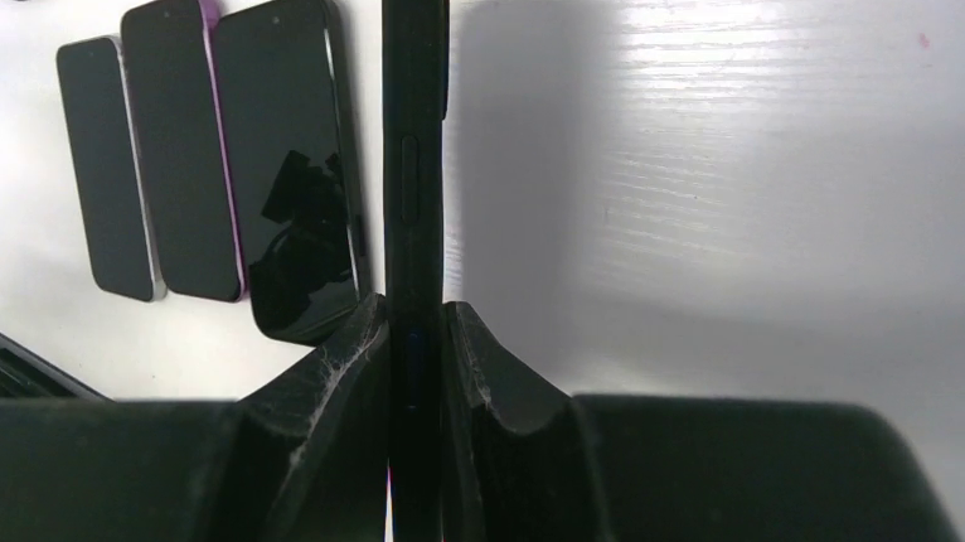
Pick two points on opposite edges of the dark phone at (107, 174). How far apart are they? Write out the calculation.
Physical span ≈ 14.5 cm
Opposite edges: (84, 40), (129, 296)
Span in pixels = √((129 − 84)² + (296 − 40)²) = 260 px
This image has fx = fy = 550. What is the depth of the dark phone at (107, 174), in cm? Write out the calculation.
Distance = focal length × physical span ÷ span in pixels = 550 × 14.5 ÷ 260 = 30.7 cm
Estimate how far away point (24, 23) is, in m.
0.344
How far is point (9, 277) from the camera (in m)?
0.432
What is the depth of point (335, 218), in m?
0.220
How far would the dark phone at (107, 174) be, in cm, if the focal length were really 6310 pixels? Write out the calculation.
Distance = focal length × physical span ÷ span in pixels = 6310 × 14.5 ÷ 260 = 351.9 cm
